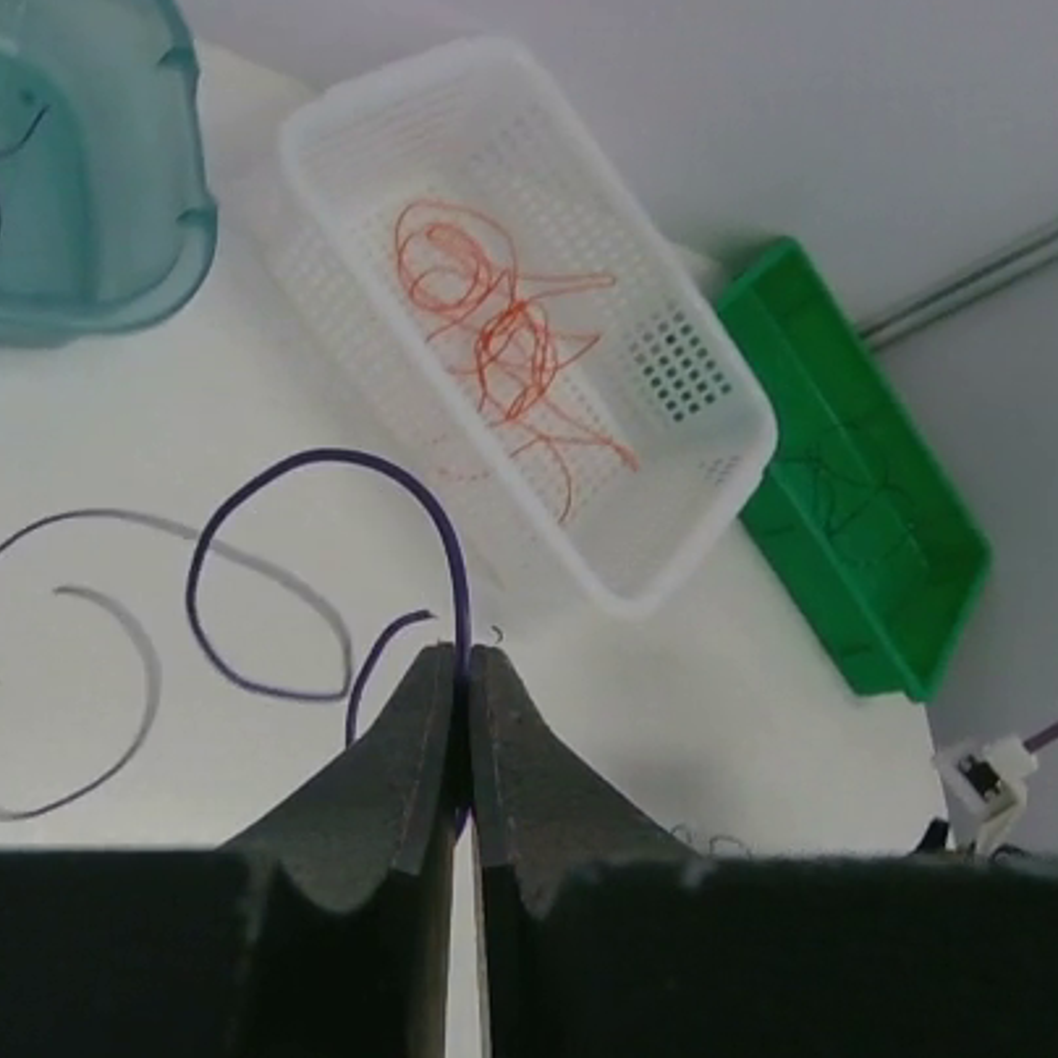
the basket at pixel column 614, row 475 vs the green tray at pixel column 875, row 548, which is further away green tray
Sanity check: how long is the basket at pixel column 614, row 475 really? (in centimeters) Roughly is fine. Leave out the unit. 36
